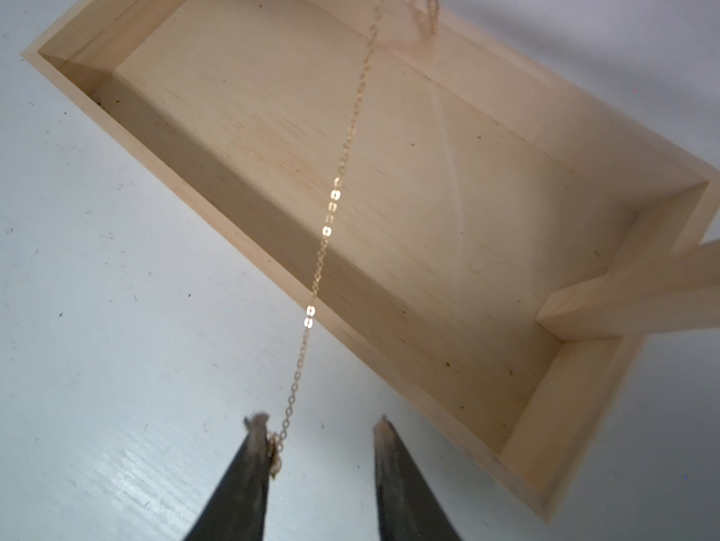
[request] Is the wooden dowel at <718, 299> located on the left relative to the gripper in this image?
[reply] No
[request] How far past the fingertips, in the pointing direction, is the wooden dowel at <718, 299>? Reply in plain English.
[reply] The wooden dowel at <718, 299>: 12 millimeters.
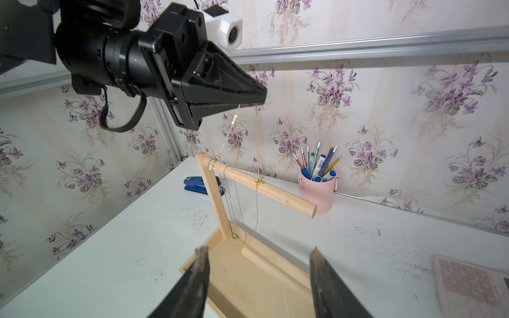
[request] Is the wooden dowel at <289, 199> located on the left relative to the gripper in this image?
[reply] No
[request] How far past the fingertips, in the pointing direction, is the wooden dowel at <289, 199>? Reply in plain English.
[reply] The wooden dowel at <289, 199>: 132 millimeters.
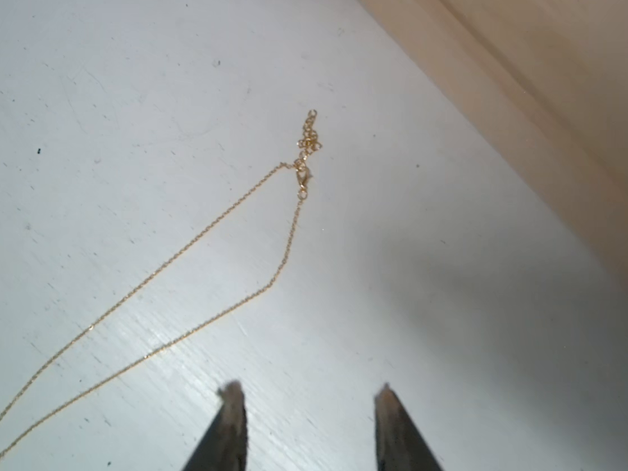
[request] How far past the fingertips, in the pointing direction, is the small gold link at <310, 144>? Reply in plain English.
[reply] The small gold link at <310, 144>: 117 millimeters.
